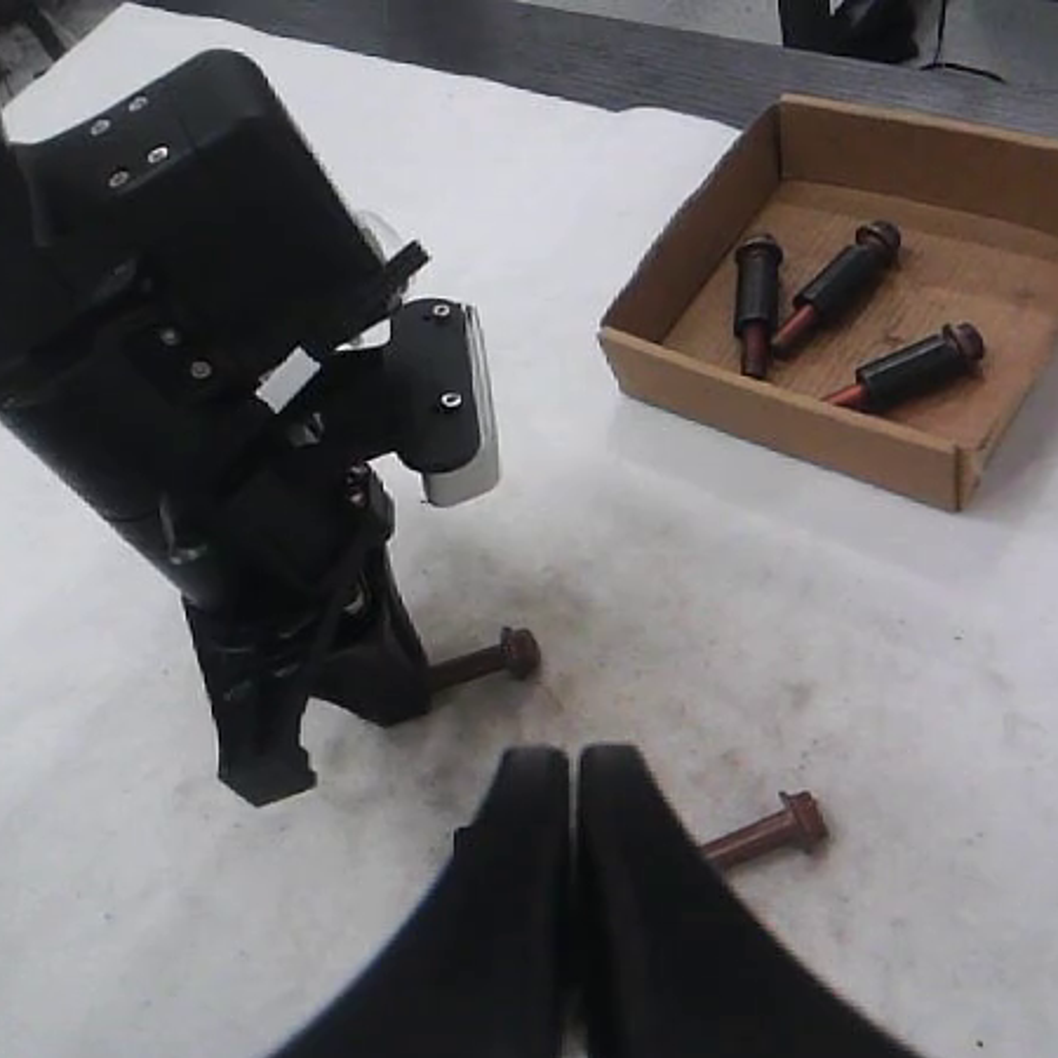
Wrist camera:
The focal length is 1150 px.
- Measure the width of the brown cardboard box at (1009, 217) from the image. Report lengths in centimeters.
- 16.1 centimeters.
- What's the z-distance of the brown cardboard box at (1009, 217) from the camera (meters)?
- 0.492 meters.
